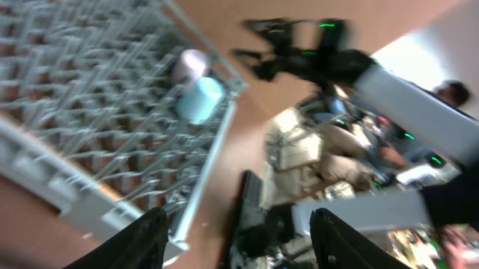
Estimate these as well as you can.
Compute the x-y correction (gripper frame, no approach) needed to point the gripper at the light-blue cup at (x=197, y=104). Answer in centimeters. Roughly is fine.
9 left / 9 down
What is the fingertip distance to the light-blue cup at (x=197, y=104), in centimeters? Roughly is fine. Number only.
42
